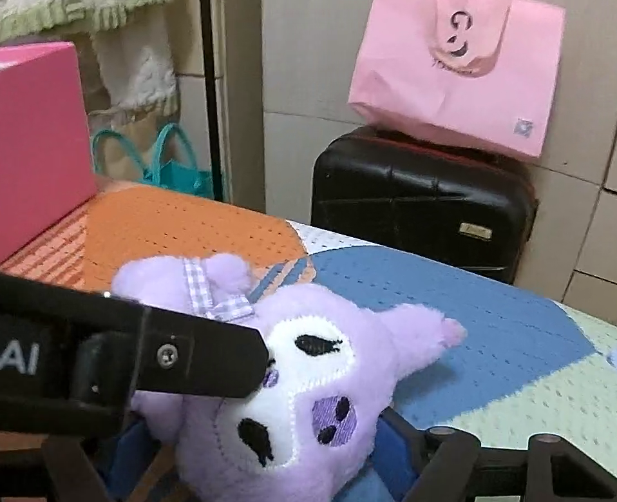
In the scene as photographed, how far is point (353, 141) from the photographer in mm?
791

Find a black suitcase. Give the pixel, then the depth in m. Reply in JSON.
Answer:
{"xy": [420, 202], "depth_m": 0.715}

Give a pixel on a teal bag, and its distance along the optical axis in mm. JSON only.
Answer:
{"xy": [174, 171], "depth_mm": 1097}

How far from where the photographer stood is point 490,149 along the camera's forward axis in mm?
705

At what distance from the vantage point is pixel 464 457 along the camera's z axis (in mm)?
83

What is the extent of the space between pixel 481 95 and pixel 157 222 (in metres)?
0.574

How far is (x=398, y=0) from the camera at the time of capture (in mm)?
715

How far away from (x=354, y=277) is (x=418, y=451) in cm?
14.8

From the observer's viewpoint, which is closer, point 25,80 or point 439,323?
point 439,323

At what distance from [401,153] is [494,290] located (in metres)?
0.534

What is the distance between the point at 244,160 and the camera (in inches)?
46.76

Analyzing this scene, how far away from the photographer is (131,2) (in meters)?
0.908

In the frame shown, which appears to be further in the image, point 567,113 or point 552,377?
point 567,113

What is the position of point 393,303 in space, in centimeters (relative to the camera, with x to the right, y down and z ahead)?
(4.2, 2.5, 23.2)

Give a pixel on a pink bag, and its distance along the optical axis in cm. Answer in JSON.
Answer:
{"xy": [451, 67], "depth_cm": 68.9}

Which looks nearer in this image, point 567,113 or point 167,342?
point 167,342

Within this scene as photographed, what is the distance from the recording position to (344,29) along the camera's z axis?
2.758ft

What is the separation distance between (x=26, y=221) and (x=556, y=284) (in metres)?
0.968

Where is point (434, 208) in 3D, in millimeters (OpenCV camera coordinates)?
(190, -66, 707)

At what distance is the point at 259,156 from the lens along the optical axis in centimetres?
117.5
